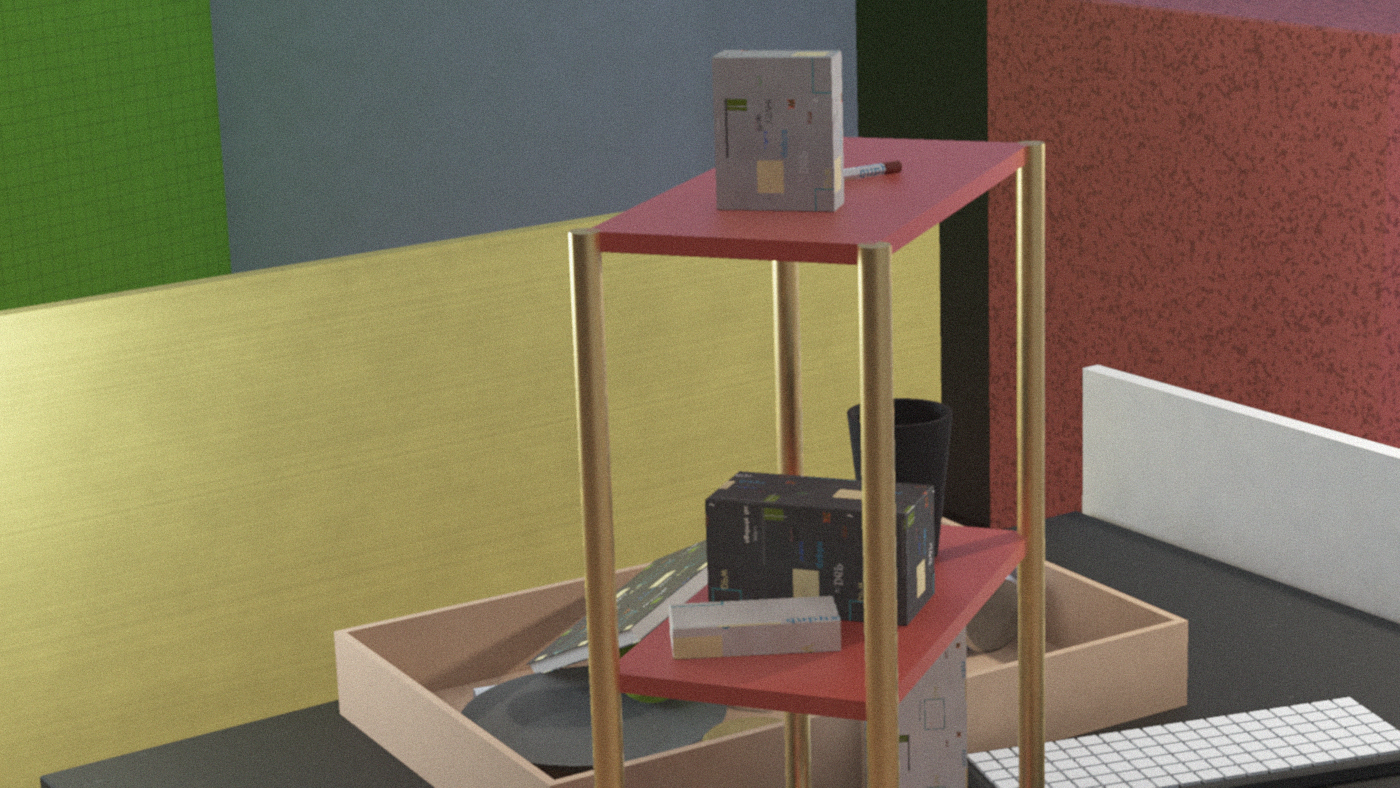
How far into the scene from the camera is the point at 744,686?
5.153ft

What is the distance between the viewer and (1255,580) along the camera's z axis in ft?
8.400

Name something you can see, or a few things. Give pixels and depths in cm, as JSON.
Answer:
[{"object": "keyboard", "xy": [1217, 752], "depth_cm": 211.9}]

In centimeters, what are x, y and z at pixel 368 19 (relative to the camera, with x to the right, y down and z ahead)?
(-74.0, -83.6, 599.5)

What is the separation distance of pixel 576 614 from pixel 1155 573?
22.91 inches

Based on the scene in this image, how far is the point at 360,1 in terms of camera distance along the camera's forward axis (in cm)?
599.8

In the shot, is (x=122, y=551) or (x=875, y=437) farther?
(x=122, y=551)

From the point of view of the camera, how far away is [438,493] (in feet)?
8.639

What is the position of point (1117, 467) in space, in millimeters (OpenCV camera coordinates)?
(428, 75, 2753)

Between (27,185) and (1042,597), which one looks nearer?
(1042,597)

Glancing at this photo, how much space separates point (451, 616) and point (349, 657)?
10.9 centimetres

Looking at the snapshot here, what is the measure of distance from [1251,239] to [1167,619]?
4.372ft

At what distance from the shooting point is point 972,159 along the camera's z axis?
5.611 ft

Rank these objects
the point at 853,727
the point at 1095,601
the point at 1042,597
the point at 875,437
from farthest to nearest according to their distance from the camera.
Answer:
the point at 1095,601 → the point at 853,727 → the point at 1042,597 → the point at 875,437

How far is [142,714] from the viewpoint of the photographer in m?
2.502

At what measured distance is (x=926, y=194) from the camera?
160.2 centimetres

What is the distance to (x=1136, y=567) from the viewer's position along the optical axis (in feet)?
8.559

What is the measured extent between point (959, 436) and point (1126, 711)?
2.514 metres
